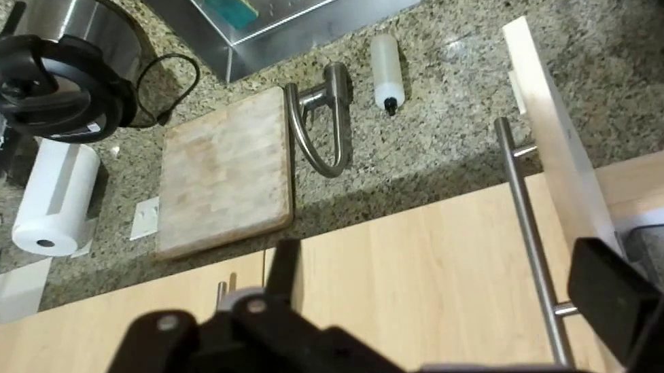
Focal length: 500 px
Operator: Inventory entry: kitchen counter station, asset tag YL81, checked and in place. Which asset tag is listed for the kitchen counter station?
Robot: YL81
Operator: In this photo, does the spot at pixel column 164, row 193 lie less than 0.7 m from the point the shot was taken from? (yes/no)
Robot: no
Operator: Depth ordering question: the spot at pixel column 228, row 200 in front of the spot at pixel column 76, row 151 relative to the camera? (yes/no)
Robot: yes
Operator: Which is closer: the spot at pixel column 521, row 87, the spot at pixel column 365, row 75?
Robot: spot at pixel column 521, row 87
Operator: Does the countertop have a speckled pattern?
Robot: Yes, the countertop has a speckled, stone-like pattern.
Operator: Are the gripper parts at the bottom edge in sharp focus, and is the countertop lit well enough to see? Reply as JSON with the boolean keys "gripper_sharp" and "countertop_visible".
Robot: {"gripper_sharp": false, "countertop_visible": true}
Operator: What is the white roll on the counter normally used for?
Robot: Wiping up spills and drying hands
